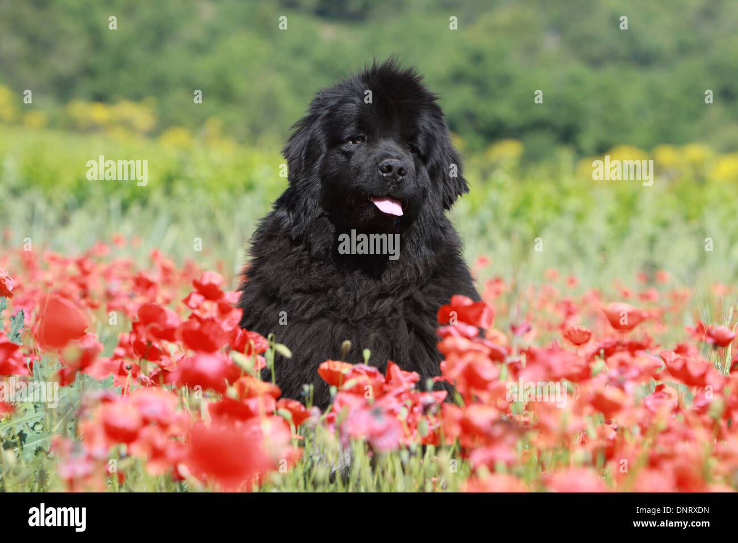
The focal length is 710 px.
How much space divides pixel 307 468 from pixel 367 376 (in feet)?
1.86

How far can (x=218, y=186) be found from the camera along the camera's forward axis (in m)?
10.3

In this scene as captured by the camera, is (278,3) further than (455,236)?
Yes

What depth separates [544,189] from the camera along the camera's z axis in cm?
1139

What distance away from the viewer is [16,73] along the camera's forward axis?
5409 cm

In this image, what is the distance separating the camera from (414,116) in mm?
3678

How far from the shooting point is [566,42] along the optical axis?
78.2 meters

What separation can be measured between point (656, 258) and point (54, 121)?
3998cm

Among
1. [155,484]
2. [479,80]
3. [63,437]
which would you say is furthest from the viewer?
[479,80]

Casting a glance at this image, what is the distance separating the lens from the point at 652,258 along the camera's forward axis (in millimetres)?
8578

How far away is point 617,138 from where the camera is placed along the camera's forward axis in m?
52.3

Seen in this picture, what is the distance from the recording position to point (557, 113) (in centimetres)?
5262

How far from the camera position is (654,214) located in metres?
9.59

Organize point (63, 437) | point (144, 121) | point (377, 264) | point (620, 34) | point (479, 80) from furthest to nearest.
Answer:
point (620, 34), point (479, 80), point (144, 121), point (377, 264), point (63, 437)

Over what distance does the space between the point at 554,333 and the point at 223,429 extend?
155 inches

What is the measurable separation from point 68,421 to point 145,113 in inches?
1699

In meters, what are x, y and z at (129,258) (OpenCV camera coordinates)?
(-2.02, -0.11, 5.96)

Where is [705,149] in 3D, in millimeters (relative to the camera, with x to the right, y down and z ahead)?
(15490, -5625, 32531)

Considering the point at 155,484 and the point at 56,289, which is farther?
the point at 56,289

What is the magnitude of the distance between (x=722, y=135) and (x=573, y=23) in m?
34.2

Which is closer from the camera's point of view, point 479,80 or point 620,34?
point 479,80

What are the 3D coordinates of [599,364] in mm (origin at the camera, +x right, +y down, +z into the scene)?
(562, 228, 1729)

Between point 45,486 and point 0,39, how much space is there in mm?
61656
